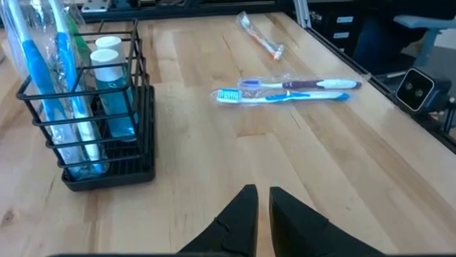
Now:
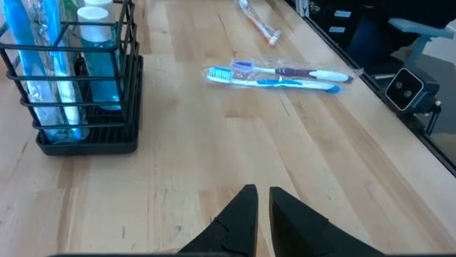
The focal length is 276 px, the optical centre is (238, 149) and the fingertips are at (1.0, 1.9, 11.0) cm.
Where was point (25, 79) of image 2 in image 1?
[48, 124]
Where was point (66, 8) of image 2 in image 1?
[81, 53]
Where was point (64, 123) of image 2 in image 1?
[85, 160]
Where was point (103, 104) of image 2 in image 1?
[119, 138]
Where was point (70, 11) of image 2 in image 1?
[83, 56]
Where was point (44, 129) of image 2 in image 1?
[68, 167]
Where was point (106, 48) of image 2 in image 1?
[119, 88]
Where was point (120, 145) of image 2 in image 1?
[139, 175]
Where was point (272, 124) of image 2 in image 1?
[284, 138]
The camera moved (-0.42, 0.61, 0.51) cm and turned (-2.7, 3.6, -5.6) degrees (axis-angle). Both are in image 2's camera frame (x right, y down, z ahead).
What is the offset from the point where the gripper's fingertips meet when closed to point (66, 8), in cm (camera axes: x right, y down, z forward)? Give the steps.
In image 1: (81, 53)
Lens distortion: small
Corrected for the turn = (81, 53) rotated by (2.7, -3.6, 5.6) degrees = (65, 17)
Parallax in y = 17 − 8 = 9 px, too small to triangulate
Depth ≈ 20.5 cm
Right of the camera ≈ -13.0 cm
Down from the camera ≈ -10.6 cm
Offset = (right, down, depth) − fingertips = (-13.0, -10.6, 20.5) − (1.0, 1.9, 11.0) = (-14.0, -12.5, 9.5) cm
Would the fingertips close on that exact spot? no
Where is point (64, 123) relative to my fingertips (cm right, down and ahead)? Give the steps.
In image 1: (85, 160)
Lens distortion: small
Corrected for the turn = (85, 160) rotated by (2.7, -3.6, 5.6) degrees = (62, 131)
Parallax in y = 131 − 123 = 8 px, too small to triangulate
Depth ≈ 22.3 cm
Right of the camera ≈ -14.3 cm
Down from the camera ≈ -2.1 cm
Offset = (right, down, depth) − fingertips = (-14.3, -2.1, 22.3) − (1.0, 1.9, 11.0) = (-15.3, -4.0, 11.3) cm
Would the fingertips close on that exact spot? no
